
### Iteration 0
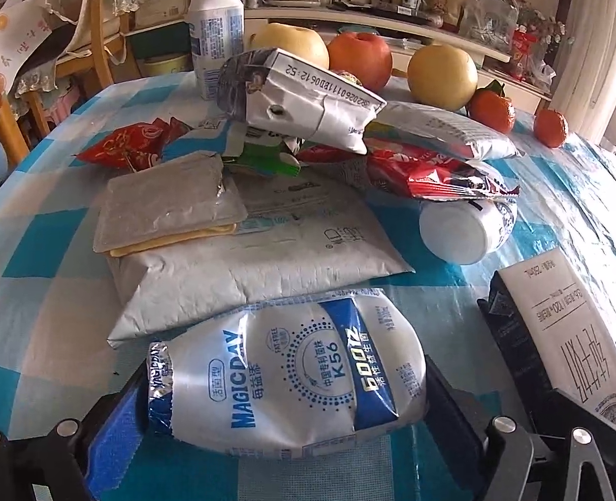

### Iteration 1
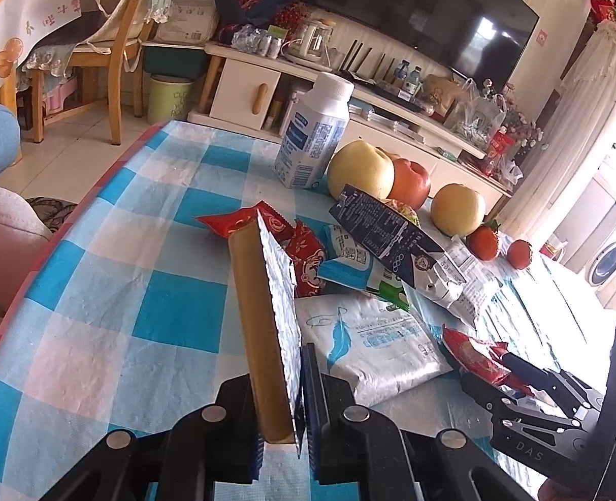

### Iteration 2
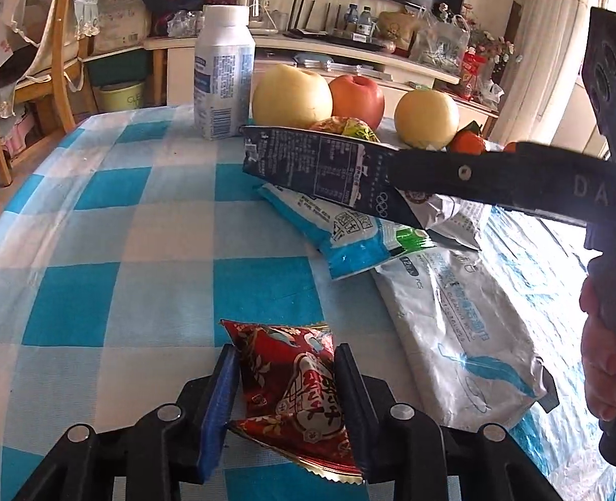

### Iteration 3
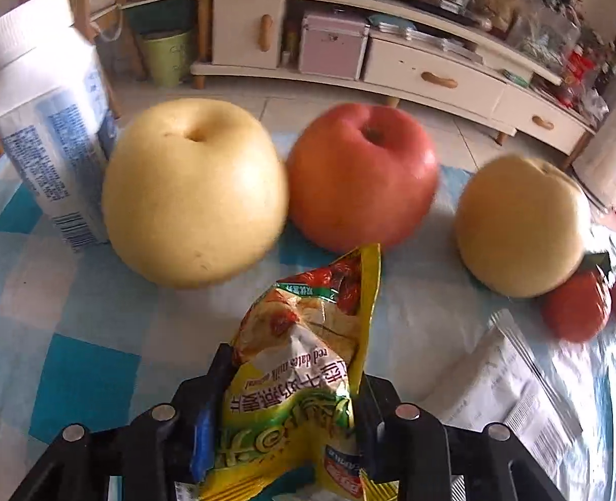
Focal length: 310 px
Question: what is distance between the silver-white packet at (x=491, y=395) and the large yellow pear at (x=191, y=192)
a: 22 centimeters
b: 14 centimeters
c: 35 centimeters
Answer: b: 14 centimeters

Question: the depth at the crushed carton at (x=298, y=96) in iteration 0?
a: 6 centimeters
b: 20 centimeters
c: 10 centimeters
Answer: c: 10 centimeters

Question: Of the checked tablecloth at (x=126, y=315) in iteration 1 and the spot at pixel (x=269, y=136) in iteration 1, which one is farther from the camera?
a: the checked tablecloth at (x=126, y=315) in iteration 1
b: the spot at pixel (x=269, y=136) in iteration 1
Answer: b: the spot at pixel (x=269, y=136) in iteration 1

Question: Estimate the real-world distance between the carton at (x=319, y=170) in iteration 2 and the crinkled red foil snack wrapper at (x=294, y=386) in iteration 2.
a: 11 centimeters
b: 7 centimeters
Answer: a: 11 centimeters

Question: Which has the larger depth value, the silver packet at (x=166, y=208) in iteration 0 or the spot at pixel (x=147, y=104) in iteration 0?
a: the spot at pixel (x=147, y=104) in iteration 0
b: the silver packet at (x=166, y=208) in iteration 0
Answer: a: the spot at pixel (x=147, y=104) in iteration 0

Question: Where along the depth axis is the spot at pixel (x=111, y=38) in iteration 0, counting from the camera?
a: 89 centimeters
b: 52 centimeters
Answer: a: 89 centimeters

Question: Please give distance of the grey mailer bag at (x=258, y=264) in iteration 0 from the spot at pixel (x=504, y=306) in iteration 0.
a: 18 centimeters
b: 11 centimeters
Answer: b: 11 centimeters

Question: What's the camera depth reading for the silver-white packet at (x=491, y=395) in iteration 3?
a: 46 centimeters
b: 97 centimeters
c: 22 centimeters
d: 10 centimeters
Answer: d: 10 centimeters

